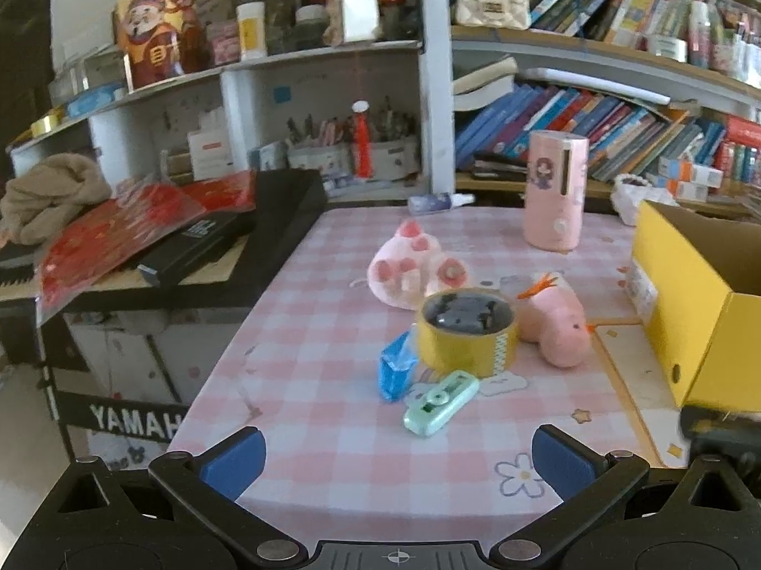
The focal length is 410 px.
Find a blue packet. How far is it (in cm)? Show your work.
Pixel: (396, 372)
Endpoints: (398, 336), (398, 400)
Span in pixels = 400 - 336 = 64 px
Physical span: about 5.0 cm
Distance = focal length * physical span / span in pixels = 410 * 5.0 / 64 = 32.0 cm
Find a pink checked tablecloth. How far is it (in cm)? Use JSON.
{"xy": [300, 336], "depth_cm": 40.1}
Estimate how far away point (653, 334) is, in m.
0.361
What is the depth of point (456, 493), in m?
0.250
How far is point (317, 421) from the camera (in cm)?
30.7
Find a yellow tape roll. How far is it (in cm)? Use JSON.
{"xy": [468, 336], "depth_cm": 32.2}
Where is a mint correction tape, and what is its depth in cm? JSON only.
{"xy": [440, 402], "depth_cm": 29.6}
